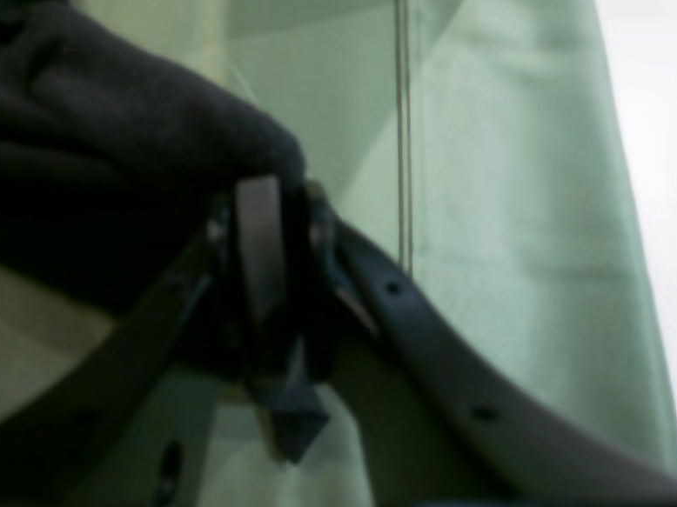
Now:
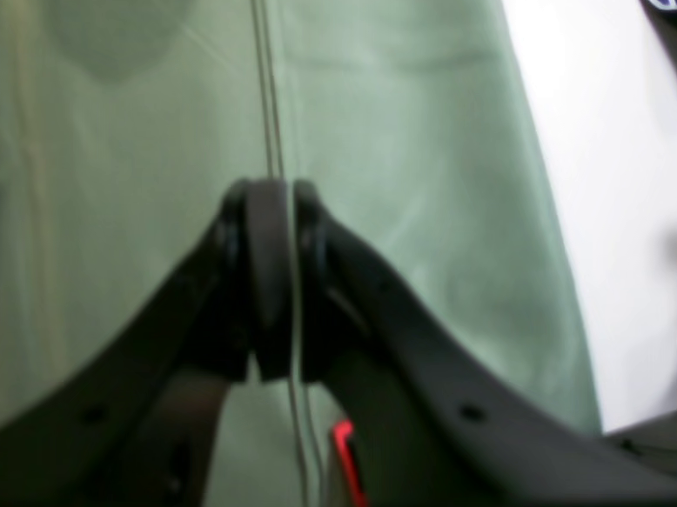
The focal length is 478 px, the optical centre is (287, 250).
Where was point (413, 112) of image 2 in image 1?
[538, 317]
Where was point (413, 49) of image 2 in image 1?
[543, 253]
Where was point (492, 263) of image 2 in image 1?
hidden
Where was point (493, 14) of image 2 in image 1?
[623, 225]
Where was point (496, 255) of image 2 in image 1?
hidden
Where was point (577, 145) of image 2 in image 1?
out of view
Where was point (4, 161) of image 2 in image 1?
hidden
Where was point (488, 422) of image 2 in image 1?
on the gripper
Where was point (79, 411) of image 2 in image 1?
on the gripper
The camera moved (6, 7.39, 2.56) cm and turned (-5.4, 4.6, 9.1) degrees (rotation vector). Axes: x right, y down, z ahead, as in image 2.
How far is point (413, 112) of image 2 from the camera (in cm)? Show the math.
Match in image 1: (538, 317)
Lens distortion: small
With the camera's turn undone = (538, 317) rotated by (5.4, -4.6, -9.1) degrees = (494, 234)
Parallax in y = 234 − 112 = 122 px
Pixels from centre = 234 − 250 = -16 px
Depth = (focal length × move down − pixels from centre × move ahead) ÷ parallax = (478 × 7.39 − (-16) × 2.56) ÷ 122 = (3532.42 − (-40.96)) ÷ 122 = 3573.38 ÷ 122 = 29.3 cm
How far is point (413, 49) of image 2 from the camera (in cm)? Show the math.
Match in image 1: (543, 253)
Lens distortion: small
With the camera's turn undone = (543, 253) rotated by (5.4, -4.6, -9.1) degrees = (491, 172)
Parallax in y = 172 − 49 = 123 px
Pixels from centre = 172 − 250 = -78 px
Depth = (focal length × move down − pixels from centre × move ahead) ÷ parallax = (478 × 7.39 − (-78) × 2.56) ÷ 123 = (3532.42 − (-199.68)) ÷ 123 = 3732.1 ÷ 123 = 30.3 cm
